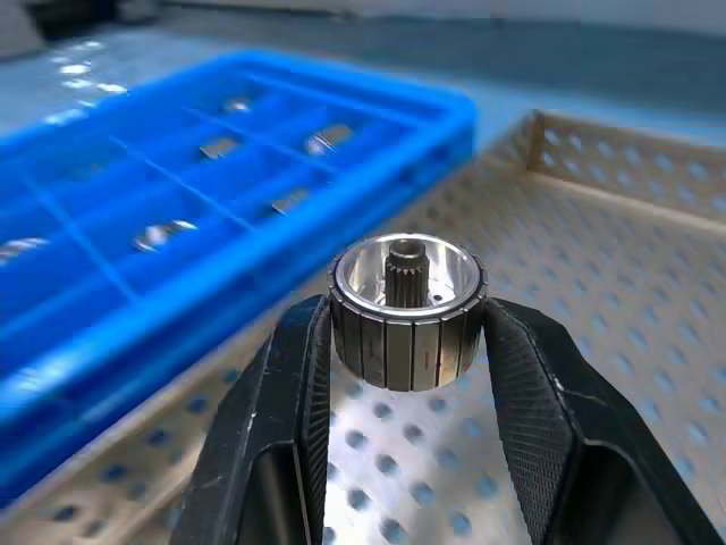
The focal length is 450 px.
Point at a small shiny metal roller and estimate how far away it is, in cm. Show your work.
Location: (154, 235)
Opposite edges: (136, 248), (184, 220)
Size in pixels = sqrt((184 - 136)^2 + (248 - 220)^2) = 56 px
Actual size: about 2.7 cm
Depth = focal length * actual size / size in pixels = 450 * 2.7 / 56 = 21.7 cm
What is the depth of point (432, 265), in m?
0.106
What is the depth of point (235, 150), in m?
0.275
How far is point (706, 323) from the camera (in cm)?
17.8
